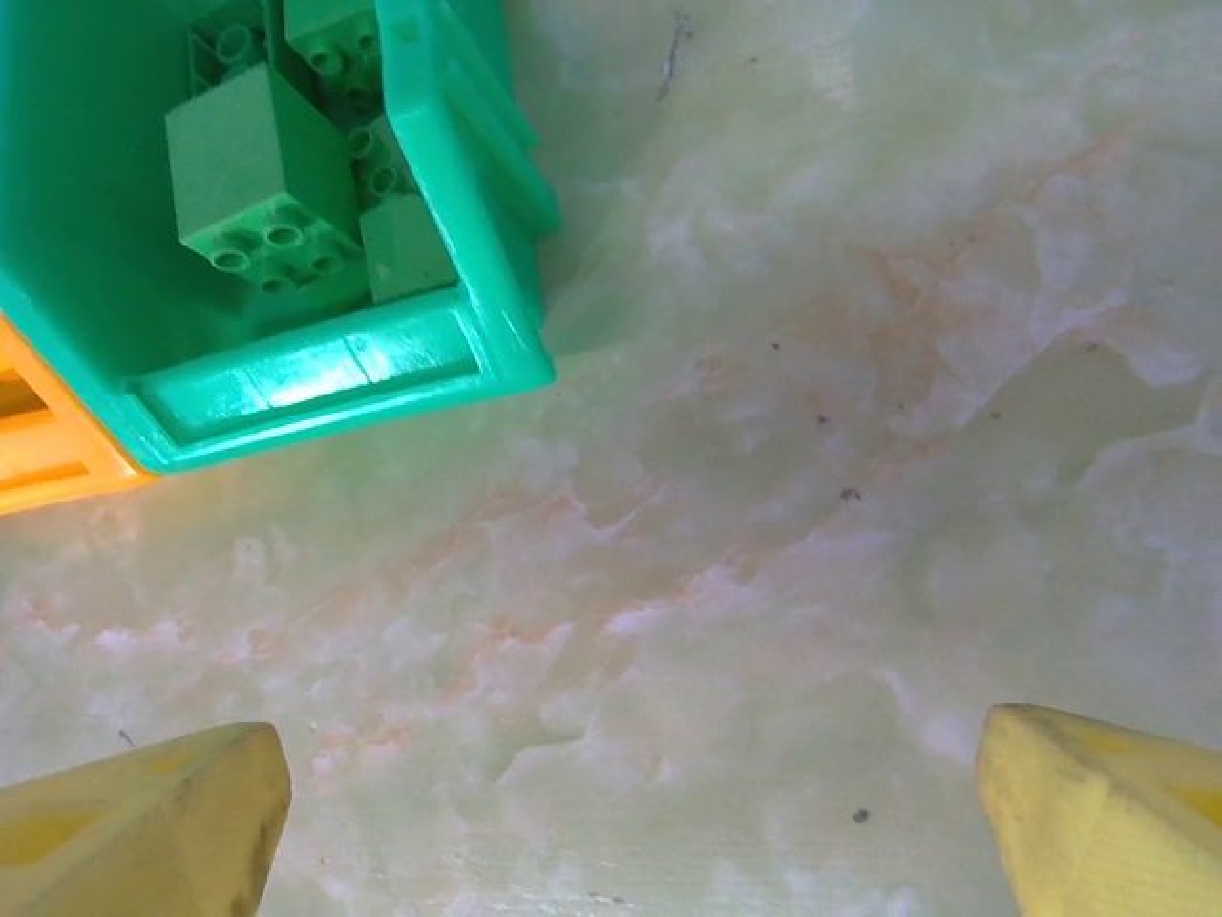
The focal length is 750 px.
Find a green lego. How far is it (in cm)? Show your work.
Pixel: (264, 199)
Edges: (173, 197), (350, 175)
Apparent size = √((350 - 173)² + (197 - 175)²) = 178 px
True size ≈ 4.3 cm
Depth = focal length × true size / apparent size = 750 × 4.3 / 178 = 18.1 cm
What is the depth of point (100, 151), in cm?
19.8
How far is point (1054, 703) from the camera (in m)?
0.16
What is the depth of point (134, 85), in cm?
21.3
